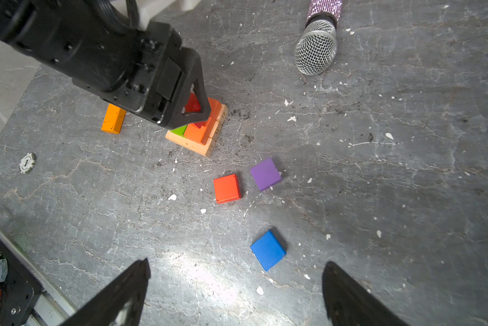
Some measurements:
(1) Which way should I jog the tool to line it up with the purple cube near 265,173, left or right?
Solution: From the hand's current position, the purple cube near 265,173 is to the right.
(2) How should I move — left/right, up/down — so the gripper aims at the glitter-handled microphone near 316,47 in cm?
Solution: The lateral and vertical move bringing the gripper in line with the glitter-handled microphone near 316,47 is 9.8 cm right and 10.6 cm up.
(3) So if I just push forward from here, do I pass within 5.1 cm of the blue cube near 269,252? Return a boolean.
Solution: false
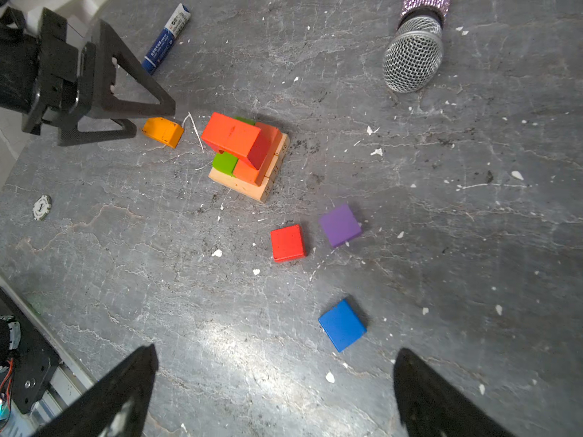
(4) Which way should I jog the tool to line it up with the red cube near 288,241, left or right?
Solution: From the hand's current position, the red cube near 288,241 is to the right.
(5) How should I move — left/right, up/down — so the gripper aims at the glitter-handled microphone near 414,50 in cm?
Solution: The lateral and vertical move bringing the gripper in line with the glitter-handled microphone near 414,50 is 12.4 cm right and 11.4 cm up.
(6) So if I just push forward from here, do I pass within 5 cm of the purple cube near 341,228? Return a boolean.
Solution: false
